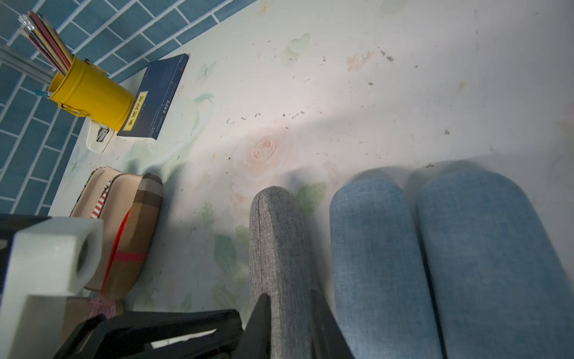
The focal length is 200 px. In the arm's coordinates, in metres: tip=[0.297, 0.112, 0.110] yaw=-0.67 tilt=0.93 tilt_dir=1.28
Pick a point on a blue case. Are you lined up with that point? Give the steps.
Blue case: pixel (450, 264)
Where the gripper would land, going straight down: (329, 288)
Gap right in the image ≈ 0.077 m
Gap up in the image ≈ 0.015 m
Image right, in the arm's axes = (cos(yaw), sin(yaw)) = (cos(-0.67), sin(-0.67)) = (0.784, -0.621)
Image up, in the arm's axes = (-sin(yaw), cos(yaw)) = (0.621, 0.784)
Move = gap right × image right + gap up × image up = 0.077 × (0.784, -0.621) + 0.015 × (0.621, 0.784) = (0.070, -0.036) m
New position = tip + move = (0.297, 0.112) + (0.070, -0.036) = (0.367, 0.076) m
Distance to move = √(0.070² + (-0.036)²) = 0.079 m
Lined up (within 0.02 m)? 0.079 ≥ 0.02, so no
